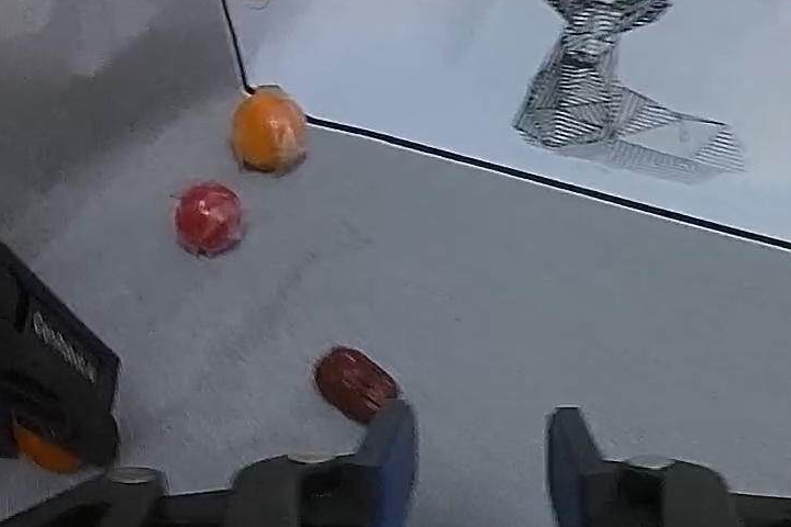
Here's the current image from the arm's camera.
Along the image's horizontal, which way should someone push the red wrapped fruit at pixel (210, 216) to move it toward the dark red date, left or right? -> Right.
Scanning the photo from right to left, which object comes up first: the red wrapped fruit at pixel (210, 216) or the dark red date? -> The dark red date.
A curtain is lowered over the photo from its top edge. Which of the dark red date or the orange wrapped fruit at pixel (269, 127) gets covered first? -> The orange wrapped fruit.
Pulling the white printed cloth at pixel (656, 23) to centre it in the picture: is the trailing edge its left or right side? -> Right.
Which border of the image, right or left, is nearer to the orange wrapped fruit at pixel (269, 127)? -> Left.
